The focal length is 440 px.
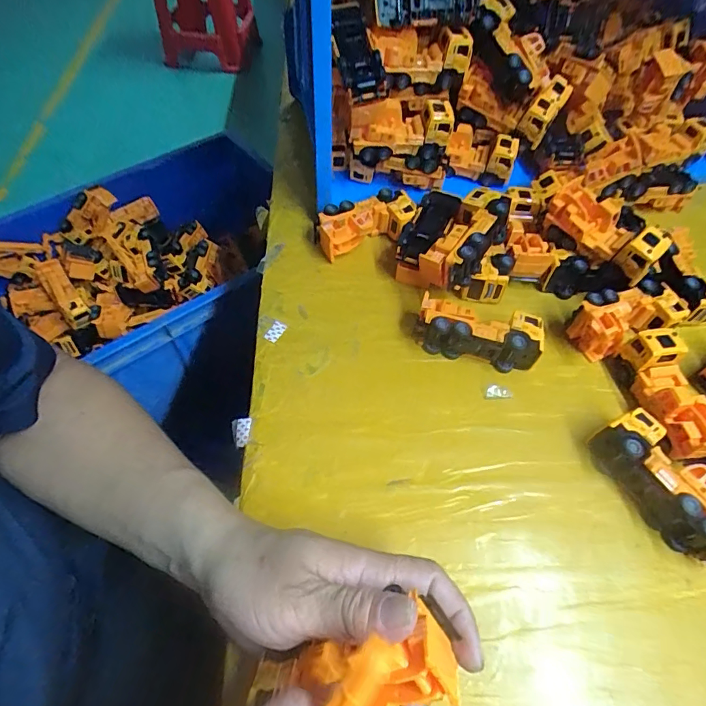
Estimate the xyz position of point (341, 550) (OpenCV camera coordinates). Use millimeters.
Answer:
(-6, 105, 235)

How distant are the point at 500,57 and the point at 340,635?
490mm

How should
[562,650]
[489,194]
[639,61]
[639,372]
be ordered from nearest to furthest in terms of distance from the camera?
[562,650] → [639,372] → [489,194] → [639,61]

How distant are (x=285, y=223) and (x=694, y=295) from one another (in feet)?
1.30

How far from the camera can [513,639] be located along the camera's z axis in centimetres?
27.3

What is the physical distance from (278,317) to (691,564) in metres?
0.36

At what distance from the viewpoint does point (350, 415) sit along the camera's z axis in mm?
352

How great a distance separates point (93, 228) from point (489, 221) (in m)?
0.65

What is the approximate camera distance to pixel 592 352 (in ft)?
1.27

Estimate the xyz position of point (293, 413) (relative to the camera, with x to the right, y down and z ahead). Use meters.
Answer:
(-0.047, 0.048, 0.351)

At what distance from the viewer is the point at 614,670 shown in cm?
26.6

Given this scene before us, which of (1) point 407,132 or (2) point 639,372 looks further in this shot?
(1) point 407,132

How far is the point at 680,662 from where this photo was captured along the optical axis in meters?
0.27

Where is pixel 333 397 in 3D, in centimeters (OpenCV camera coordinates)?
(-1.6, 3.6, 36.0)

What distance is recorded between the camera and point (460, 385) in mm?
371

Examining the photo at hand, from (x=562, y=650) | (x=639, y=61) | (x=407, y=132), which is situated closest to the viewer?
(x=562, y=650)

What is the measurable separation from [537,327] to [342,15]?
0.35 metres

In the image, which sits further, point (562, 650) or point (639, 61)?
point (639, 61)

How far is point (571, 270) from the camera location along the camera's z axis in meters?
0.41

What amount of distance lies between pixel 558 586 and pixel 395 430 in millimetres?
147

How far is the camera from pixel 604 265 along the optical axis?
39.7 centimetres

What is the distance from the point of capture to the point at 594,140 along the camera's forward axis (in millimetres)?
487

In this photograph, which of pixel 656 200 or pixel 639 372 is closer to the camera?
pixel 639 372
